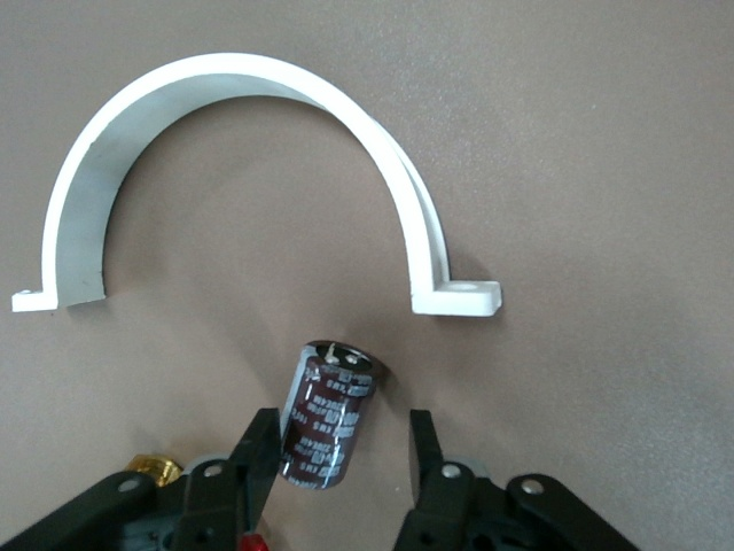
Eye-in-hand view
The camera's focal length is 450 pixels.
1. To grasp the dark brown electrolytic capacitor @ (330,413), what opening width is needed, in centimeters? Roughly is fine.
About 3 centimeters.
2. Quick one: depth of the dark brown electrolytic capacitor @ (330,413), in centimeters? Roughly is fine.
15 centimeters from the camera.
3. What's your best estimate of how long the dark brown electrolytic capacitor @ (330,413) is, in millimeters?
51 millimeters end to end.
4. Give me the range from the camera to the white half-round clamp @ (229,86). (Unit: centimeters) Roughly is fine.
About 16 centimeters from the camera.
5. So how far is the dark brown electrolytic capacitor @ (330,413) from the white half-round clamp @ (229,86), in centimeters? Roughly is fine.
Approximately 12 centimeters.
